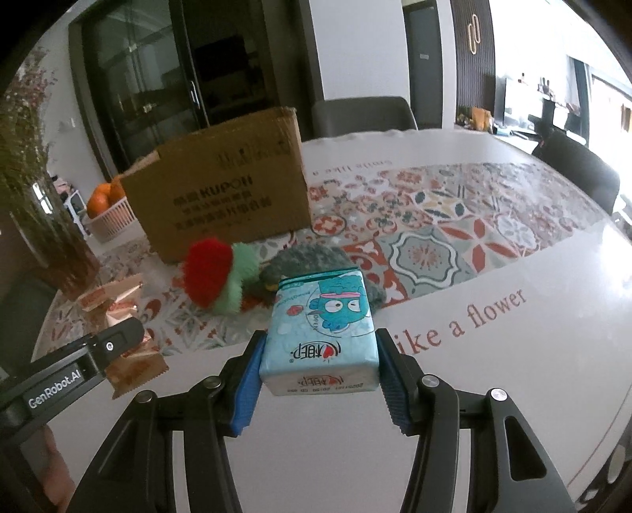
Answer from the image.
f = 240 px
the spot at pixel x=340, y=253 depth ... 9.9 in
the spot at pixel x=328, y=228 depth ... 13.0 in
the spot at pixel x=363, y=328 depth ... 4.1 in
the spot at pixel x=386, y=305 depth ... 9.1 in
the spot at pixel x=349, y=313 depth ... 4.5 in
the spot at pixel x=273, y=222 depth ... 12.2 in
